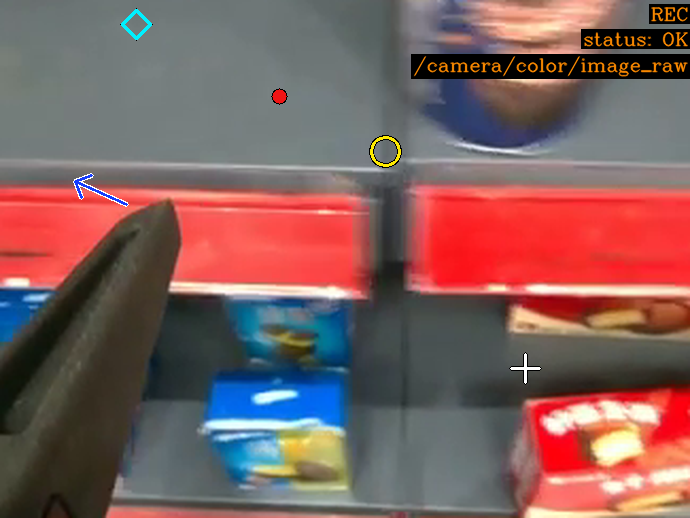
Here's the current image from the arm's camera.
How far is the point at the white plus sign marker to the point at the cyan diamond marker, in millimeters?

The Euclidean distance from the point at the white plus sign marker to the point at the cyan diamond marker measures 569 mm.

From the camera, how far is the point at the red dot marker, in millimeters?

Looking through the camera, the point at the red dot marker is about 289 mm away.

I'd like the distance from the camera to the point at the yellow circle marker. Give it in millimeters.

In camera coordinates, the point at the yellow circle marker has a depth of 268 mm.

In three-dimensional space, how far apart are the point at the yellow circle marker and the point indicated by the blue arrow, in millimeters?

The distance from the point at the yellow circle marker to the point indicated by the blue arrow is 120 mm.

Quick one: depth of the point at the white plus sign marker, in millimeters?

The point at the white plus sign marker lies at roughly 753 mm from the camera.

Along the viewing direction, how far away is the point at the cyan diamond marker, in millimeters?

The point at the cyan diamond marker sits 323 mm from the camera.

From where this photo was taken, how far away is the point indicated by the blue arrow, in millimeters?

The distance between the lens and the point indicated by the blue arrow is 275 mm.

